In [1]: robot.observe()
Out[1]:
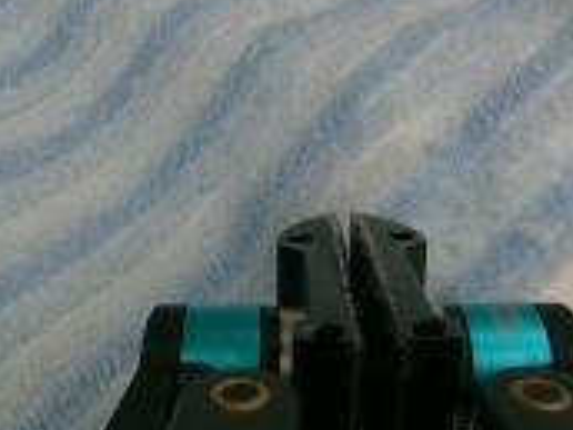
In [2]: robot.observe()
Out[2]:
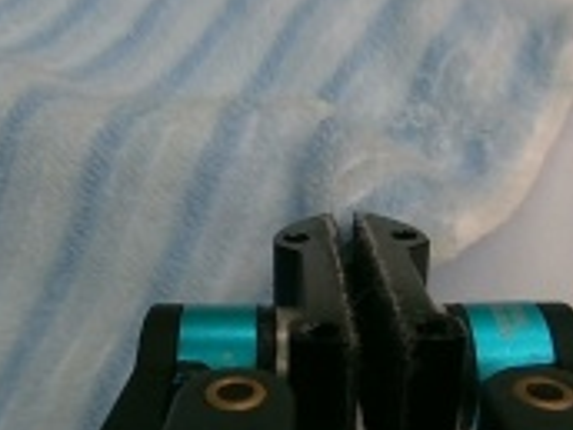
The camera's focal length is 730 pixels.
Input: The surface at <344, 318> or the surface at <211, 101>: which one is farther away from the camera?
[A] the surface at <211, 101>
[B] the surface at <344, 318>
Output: [A] the surface at <211, 101>
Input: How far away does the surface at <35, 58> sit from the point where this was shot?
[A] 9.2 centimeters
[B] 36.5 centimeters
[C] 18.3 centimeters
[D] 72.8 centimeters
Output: [C] 18.3 centimeters
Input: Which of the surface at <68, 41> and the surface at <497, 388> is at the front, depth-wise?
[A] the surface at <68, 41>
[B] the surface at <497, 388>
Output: [B] the surface at <497, 388>
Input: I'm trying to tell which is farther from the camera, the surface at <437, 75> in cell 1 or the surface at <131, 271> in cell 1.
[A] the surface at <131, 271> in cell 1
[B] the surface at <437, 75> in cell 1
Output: [B] the surface at <437, 75> in cell 1
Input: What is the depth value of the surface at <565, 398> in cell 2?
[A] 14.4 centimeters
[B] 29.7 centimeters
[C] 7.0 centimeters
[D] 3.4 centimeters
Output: [C] 7.0 centimeters
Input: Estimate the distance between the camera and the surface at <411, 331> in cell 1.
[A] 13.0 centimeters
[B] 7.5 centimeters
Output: [B] 7.5 centimeters
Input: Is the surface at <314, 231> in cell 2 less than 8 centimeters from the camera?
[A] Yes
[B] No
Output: [B] No
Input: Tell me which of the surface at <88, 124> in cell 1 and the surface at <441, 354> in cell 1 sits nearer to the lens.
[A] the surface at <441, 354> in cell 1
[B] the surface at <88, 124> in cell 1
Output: [A] the surface at <441, 354> in cell 1
